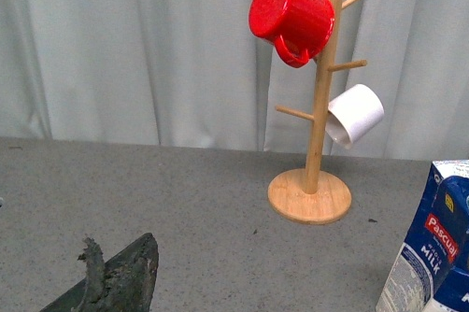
1. When painting this scene from back to front, would the red mug be painted before the wooden mug tree?
no
2. In standard image coordinates, where y grows downward, which of the red mug or the wooden mug tree has the smaller y value?
the red mug
3. At a constant speed, which of the wooden mug tree or the red mug would the camera reach later if heading straight for it?
the wooden mug tree
